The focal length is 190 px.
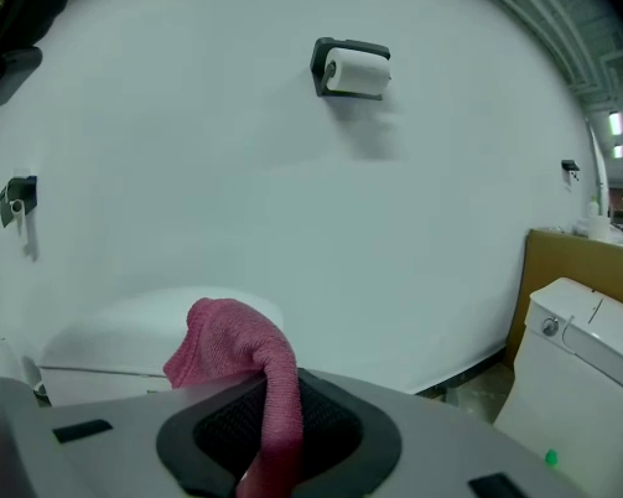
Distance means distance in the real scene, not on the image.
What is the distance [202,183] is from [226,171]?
0.06 meters

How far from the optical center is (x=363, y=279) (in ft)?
1.50

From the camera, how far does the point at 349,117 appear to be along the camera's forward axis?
1.360 feet

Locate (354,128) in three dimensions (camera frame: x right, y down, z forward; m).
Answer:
(0.108, -0.287, 0.419)

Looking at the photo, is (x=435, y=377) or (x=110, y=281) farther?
(x=435, y=377)

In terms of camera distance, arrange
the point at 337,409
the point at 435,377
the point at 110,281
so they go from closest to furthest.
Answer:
the point at 337,409 < the point at 110,281 < the point at 435,377

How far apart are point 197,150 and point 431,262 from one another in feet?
2.14

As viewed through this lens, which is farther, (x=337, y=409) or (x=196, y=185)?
(x=196, y=185)

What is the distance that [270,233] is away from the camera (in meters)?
0.41

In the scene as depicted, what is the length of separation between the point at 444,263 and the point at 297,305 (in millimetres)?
435

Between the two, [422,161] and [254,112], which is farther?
[422,161]

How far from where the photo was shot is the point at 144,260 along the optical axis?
0.35 metres

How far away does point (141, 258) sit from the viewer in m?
0.35

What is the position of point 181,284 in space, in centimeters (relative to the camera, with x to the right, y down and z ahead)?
(-30.7, 7.8, 37.6)

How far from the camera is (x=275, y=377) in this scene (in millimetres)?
80

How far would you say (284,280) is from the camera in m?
0.42

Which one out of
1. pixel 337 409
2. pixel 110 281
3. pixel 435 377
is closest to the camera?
pixel 337 409

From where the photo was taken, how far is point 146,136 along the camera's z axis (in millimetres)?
327

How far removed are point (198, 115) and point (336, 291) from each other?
532mm

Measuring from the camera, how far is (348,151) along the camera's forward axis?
0.42 metres

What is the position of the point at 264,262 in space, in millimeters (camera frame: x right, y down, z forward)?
(-104, 28, 409)

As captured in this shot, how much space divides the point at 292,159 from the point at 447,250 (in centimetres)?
48.6

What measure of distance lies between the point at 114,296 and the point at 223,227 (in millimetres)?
384
